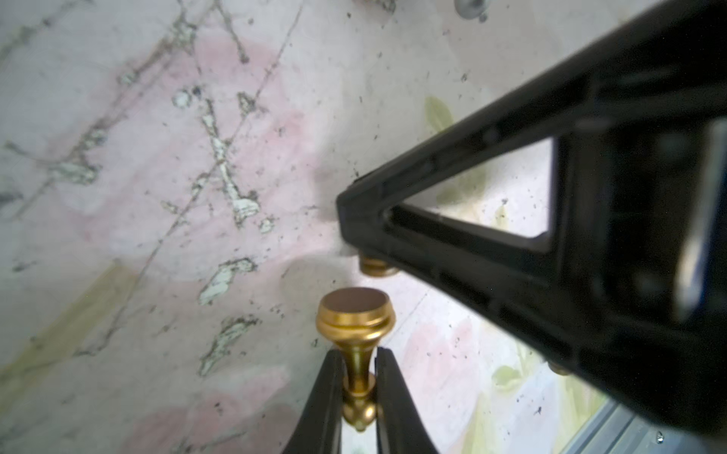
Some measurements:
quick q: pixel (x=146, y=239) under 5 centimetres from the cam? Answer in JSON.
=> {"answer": false}
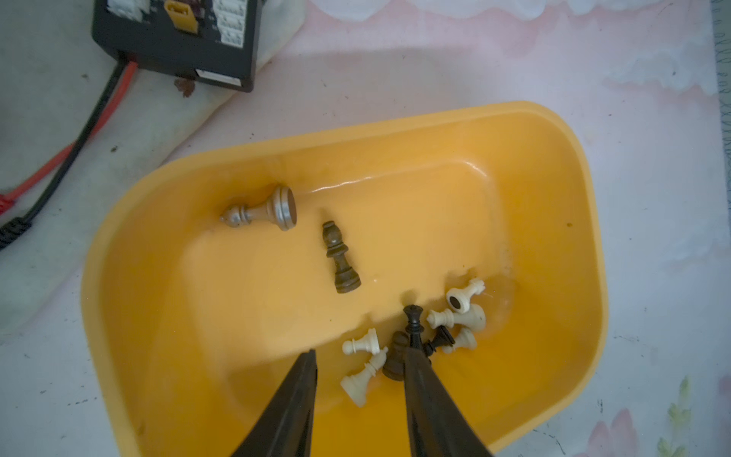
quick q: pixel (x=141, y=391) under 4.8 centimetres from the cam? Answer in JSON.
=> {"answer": false}
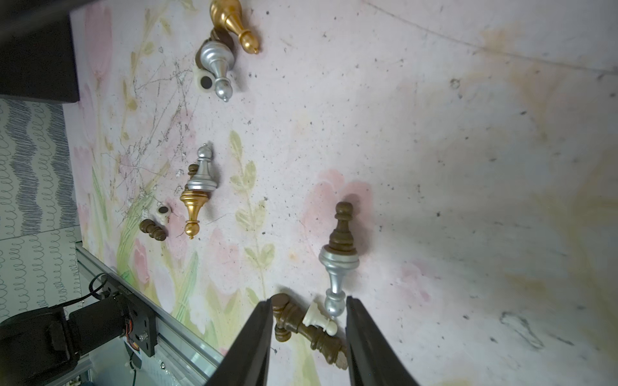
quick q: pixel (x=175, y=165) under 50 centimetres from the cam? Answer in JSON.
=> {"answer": true}
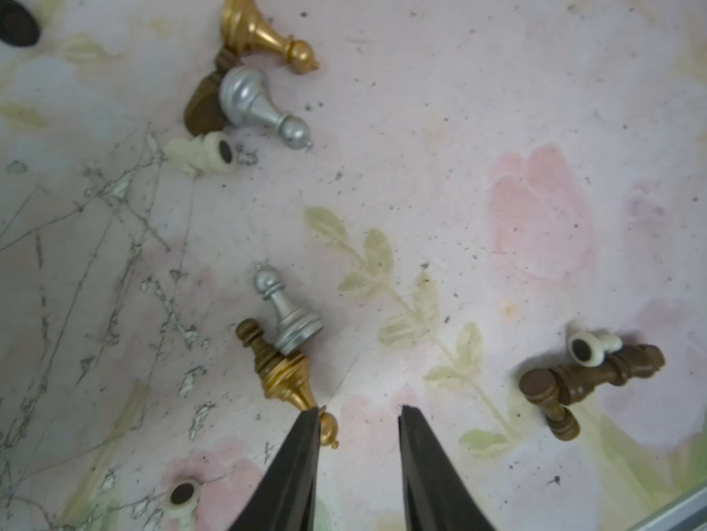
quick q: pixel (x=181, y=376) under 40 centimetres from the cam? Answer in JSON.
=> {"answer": true}
